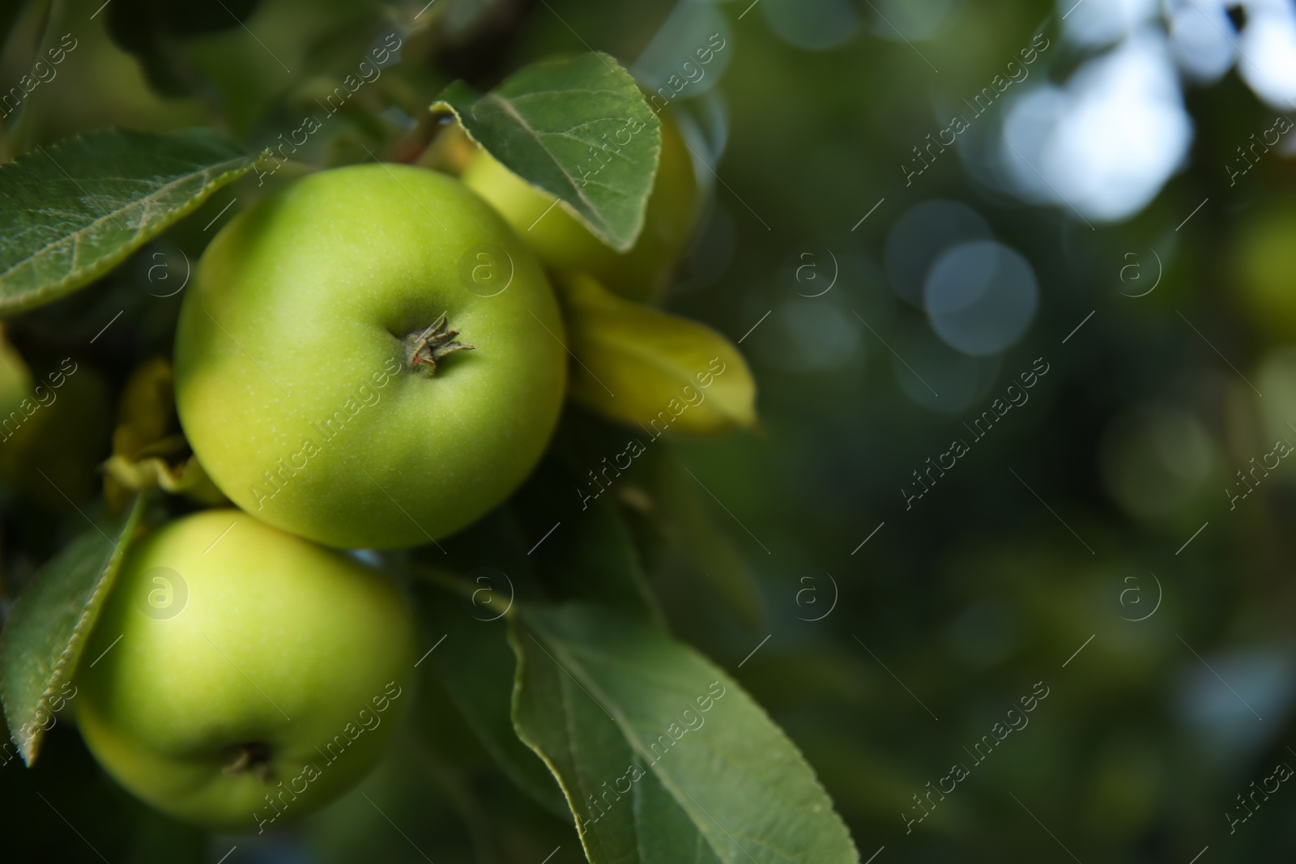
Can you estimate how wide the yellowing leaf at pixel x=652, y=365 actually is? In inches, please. It measures about 1.0 in.
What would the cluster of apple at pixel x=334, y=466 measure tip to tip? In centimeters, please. around 15.5 cm
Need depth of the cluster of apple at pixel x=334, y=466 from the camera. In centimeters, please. Close to 23.9 cm.
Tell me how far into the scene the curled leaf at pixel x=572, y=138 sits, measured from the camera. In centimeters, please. I'd estimate 23.9 cm.
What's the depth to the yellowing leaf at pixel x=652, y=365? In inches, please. Its depth is about 11.0 in.
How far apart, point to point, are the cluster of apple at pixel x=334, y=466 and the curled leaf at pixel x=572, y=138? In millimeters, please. About 70 mm.
